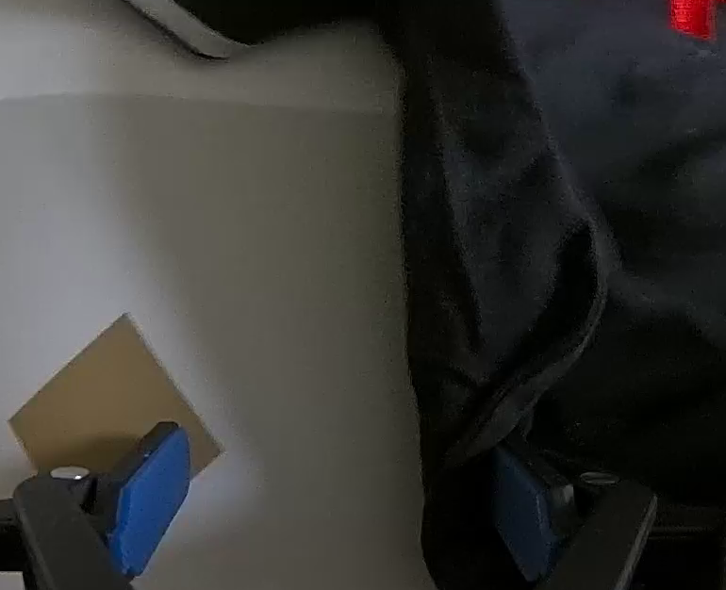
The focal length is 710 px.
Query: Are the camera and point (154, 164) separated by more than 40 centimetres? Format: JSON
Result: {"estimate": false}
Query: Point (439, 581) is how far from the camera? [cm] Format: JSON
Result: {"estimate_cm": 14.4}
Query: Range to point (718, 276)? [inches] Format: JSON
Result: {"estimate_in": 6.9}
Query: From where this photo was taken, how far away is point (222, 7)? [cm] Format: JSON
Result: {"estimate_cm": 18.3}
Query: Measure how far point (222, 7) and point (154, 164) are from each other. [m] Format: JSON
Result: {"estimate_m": 0.049}
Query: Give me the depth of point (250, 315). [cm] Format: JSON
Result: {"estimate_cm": 17.3}
